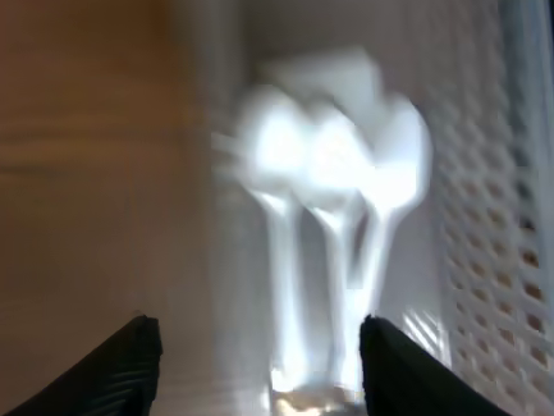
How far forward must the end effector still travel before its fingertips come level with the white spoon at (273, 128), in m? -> 0.159 meters
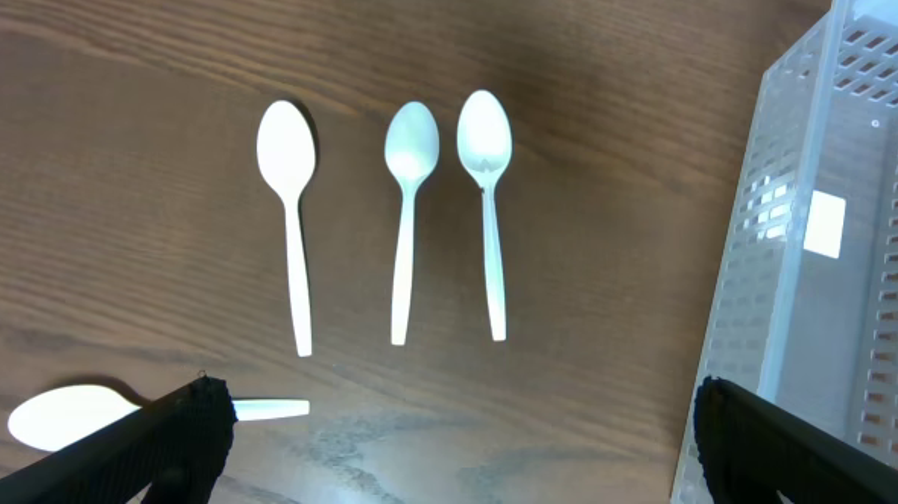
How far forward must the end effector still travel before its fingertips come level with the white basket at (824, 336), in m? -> 0.197 meters
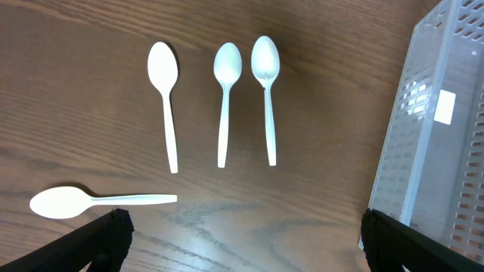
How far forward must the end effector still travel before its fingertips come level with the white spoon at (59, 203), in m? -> 0.161 meters
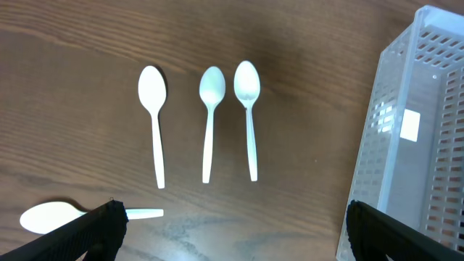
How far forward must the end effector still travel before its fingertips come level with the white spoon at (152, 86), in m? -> 0.254 meters
